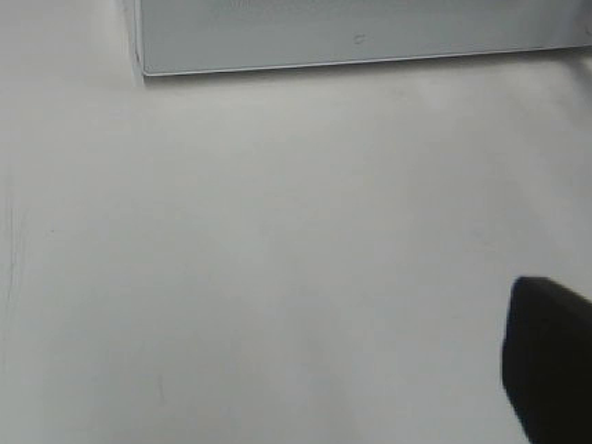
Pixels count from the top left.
Prompt: Let me know the depth of the spot at pixel [362, 266]. [centimeters]
Response: I'd say 45.1 cm.

Prompt: Can you estimate how far the spot at pixel [393, 95] is from the spot at pixel [362, 266], in centimeters?
Response: About 17.5 cm.

Prompt: From the camera, how far is the spot at pixel [324, 389], in centimeters?
Response: It's roughly 39.7 cm from the lens.

Prompt: Next, the distance between the spot at pixel [324, 339] and the spot at pixel [324, 389]. [centimeters]
Response: It comes to 3.1 cm.

Prompt: Estimate the camera's range to the spot at pixel [20, 192]. [centimeters]
Response: It's about 45.2 cm away.

Prompt: Let me know the depth of the spot at pixel [82, 273]. [centimeters]
Response: Its depth is about 42.1 cm.

